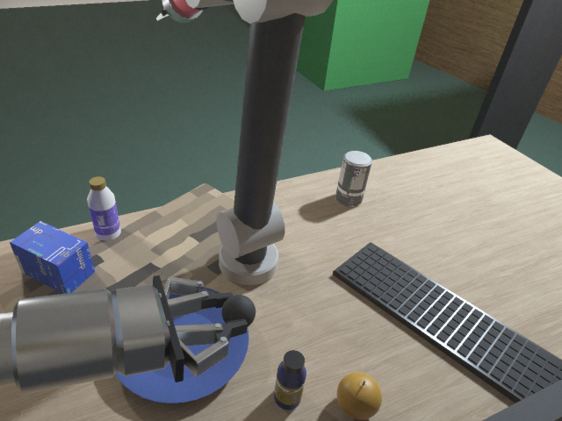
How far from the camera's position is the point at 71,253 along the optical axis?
76.4cm

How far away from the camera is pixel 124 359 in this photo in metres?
0.300

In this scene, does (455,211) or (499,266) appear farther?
(455,211)

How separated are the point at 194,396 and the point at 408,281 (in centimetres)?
46.2

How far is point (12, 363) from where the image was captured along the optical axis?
0.273 meters

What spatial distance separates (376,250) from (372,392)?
1.162 feet

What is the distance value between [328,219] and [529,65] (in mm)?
1294

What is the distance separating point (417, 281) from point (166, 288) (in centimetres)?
62.6

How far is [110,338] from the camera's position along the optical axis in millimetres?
296

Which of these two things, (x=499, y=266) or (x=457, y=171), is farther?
(x=457, y=171)

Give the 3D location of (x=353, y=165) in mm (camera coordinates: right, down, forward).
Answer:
(162, -102, 1002)

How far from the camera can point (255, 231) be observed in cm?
78.7

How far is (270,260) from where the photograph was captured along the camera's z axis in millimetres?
859

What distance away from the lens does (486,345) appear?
2.541ft

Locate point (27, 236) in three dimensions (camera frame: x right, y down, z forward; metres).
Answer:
(-0.470, 0.048, 0.788)

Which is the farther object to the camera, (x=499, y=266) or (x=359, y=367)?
(x=499, y=266)

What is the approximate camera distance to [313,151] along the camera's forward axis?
245.3cm
